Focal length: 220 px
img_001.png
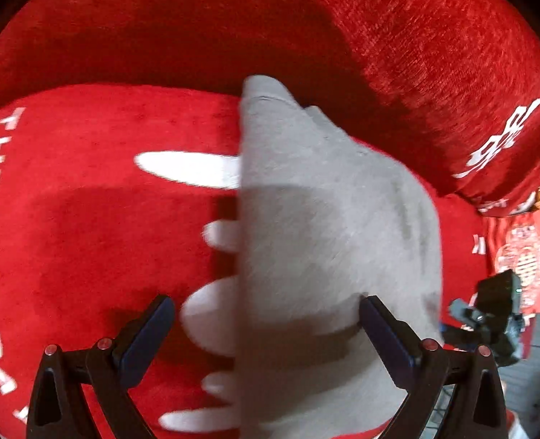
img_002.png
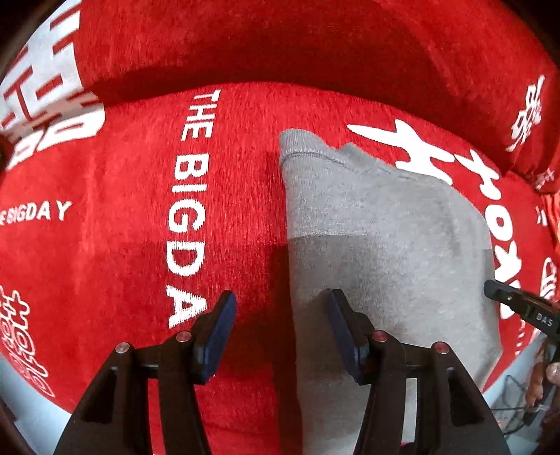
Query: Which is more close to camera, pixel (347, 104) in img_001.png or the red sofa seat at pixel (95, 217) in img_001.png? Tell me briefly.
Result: The red sofa seat at pixel (95, 217) in img_001.png is nearer the lens.
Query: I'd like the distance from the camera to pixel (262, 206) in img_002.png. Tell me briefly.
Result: Roughly 18.0 centimeters from the viewpoint.
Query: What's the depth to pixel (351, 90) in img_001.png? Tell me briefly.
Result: The camera is 13.8 centimeters from pixel (351, 90) in img_001.png.
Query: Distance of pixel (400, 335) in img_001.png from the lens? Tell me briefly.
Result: Pixel (400, 335) in img_001.png sits about 7.7 centimeters away.
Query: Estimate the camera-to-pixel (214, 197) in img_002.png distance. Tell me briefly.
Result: Approximately 17.9 centimeters.
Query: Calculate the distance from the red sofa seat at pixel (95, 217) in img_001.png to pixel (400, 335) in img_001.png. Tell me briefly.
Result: Looks like 18.4 centimeters.
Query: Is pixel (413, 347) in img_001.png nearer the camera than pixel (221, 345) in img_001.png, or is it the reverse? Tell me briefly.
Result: Pixel (413, 347) in img_001.png sits closer.
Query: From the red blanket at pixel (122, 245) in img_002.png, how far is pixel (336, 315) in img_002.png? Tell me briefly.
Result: 18.8 centimeters or so.
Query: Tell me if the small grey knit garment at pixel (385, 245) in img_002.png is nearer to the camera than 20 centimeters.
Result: yes
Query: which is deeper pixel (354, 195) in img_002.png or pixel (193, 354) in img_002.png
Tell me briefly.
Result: Pixel (354, 195) in img_002.png, I'd say.
